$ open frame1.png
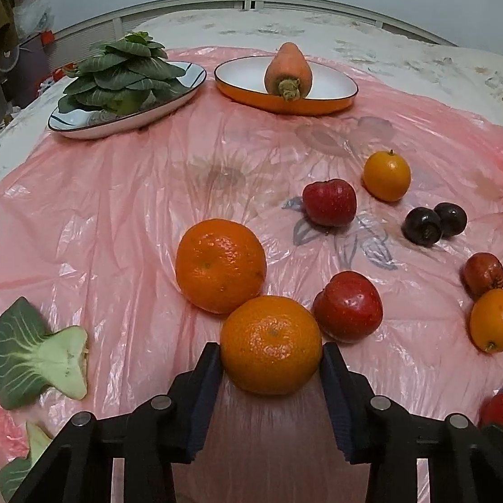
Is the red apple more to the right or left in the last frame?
Right.
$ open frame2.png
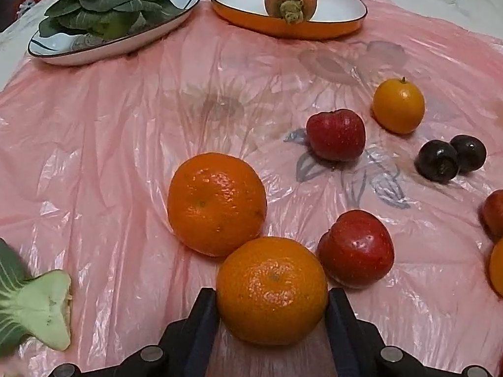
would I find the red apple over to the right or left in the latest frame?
Right.
